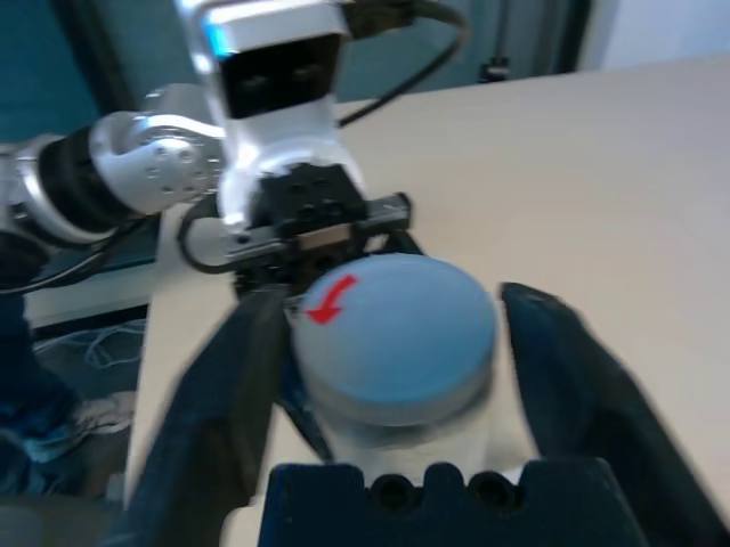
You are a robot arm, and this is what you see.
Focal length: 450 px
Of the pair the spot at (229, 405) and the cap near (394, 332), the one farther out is the cap near (394, 332).
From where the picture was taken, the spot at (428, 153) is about 58.1 centimetres away.
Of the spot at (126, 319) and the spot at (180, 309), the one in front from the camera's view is the spot at (180, 309).
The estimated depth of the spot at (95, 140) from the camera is 25.7 centimetres.
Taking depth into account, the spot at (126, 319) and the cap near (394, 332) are 129.5 centimetres apart.
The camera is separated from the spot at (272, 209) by 18.0 centimetres.
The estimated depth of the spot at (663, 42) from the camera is 131.9 centimetres.
